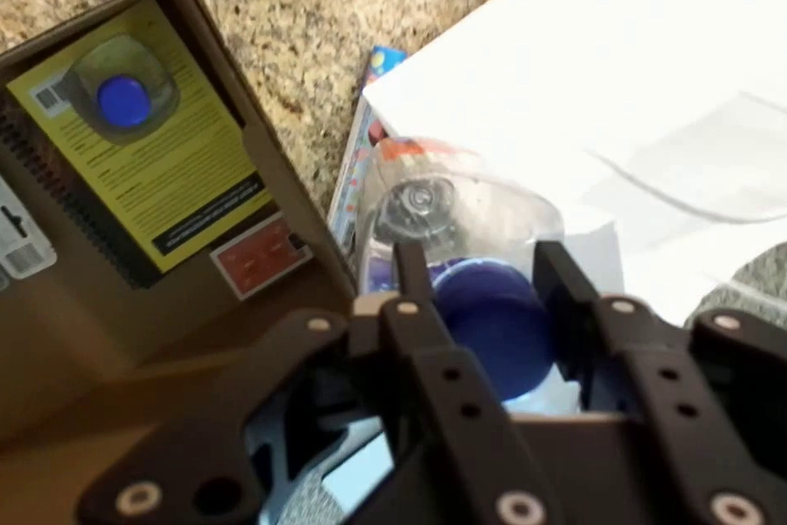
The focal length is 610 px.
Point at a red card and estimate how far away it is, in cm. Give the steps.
Location: (261, 253)
Endpoints: (246, 231), (276, 280)
Span in pixels = sqrt((276 - 246)^2 + (280 - 231)^2) = 57 px
Actual span ≈ 6.4 cm
Depth = focal length * actual span / span in pixels = 610 * 6.4 / 57 = 68.5 cm
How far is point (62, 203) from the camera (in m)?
0.565
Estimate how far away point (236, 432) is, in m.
0.090
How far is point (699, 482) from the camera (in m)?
0.073
